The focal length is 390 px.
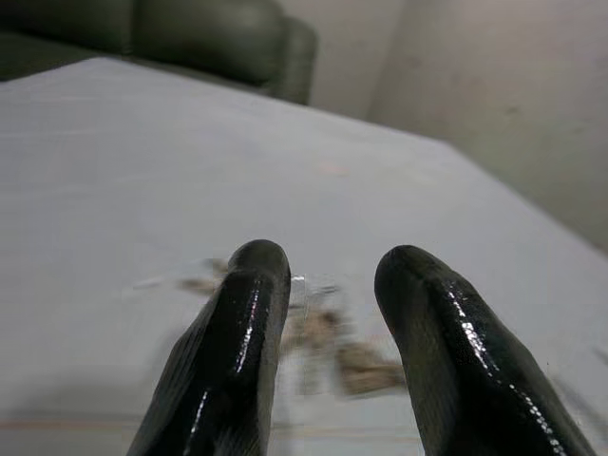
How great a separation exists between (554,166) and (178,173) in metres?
0.87

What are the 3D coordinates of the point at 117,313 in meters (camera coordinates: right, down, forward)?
(-0.095, 0.044, 0.187)

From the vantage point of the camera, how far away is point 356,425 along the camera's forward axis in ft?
0.57

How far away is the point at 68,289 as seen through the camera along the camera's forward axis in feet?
0.63

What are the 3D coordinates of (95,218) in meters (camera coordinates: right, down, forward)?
(-0.142, -0.004, 0.251)

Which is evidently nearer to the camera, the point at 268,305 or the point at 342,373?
the point at 268,305

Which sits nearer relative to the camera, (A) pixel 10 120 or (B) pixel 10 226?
(B) pixel 10 226

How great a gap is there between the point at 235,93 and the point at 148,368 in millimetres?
684

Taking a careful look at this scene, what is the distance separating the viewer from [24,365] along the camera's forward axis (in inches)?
5.92

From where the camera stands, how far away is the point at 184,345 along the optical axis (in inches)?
2.50

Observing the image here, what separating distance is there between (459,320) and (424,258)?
2.4 cm

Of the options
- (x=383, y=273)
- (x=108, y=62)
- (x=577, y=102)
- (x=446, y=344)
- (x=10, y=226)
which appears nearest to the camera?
(x=446, y=344)

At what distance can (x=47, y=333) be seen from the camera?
166 millimetres

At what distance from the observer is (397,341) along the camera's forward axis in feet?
0.30

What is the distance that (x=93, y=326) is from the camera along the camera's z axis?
177 millimetres

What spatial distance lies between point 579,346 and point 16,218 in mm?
397

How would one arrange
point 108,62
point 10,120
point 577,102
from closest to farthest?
point 10,120
point 108,62
point 577,102

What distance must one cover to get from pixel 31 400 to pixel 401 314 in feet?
0.46

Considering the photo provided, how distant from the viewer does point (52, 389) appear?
0.14m

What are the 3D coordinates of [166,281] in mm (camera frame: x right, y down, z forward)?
(-82, 32, 218)

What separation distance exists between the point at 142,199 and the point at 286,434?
0.679ft

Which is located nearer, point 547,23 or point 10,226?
point 10,226

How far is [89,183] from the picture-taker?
0.951 feet
